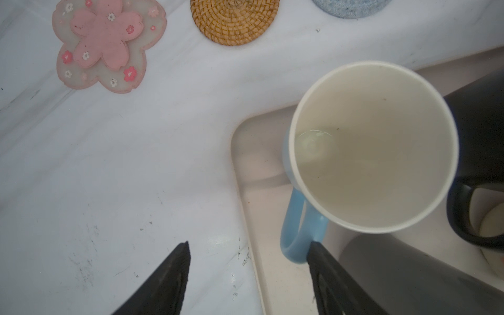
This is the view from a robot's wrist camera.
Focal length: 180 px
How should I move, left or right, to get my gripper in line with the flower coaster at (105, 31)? left
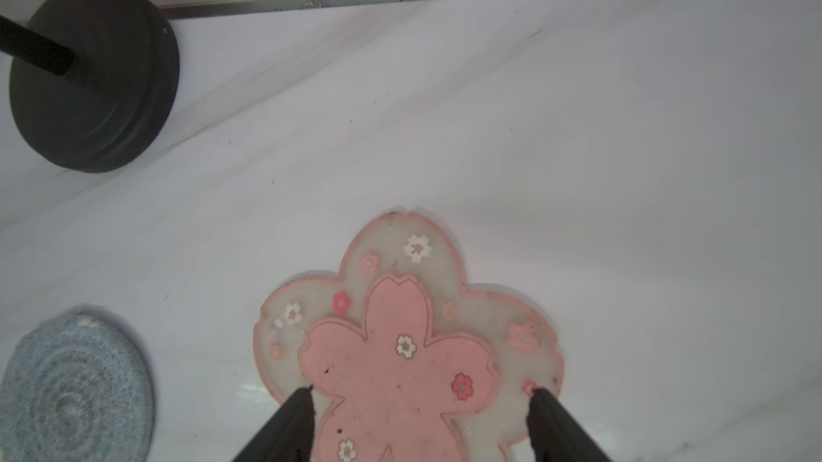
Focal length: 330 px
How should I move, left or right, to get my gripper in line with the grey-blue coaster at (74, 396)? left
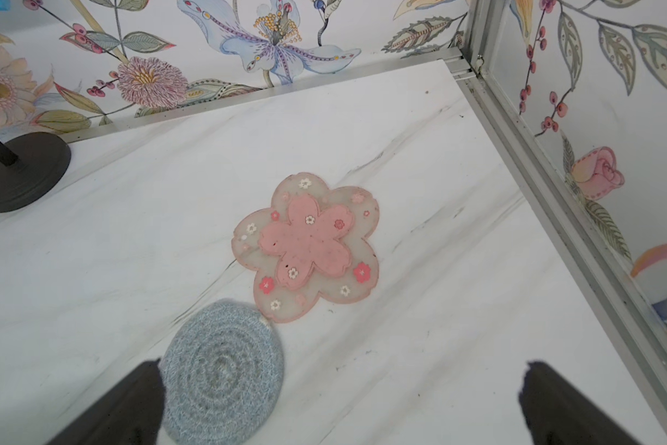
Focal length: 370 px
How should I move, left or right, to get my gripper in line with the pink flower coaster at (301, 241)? left
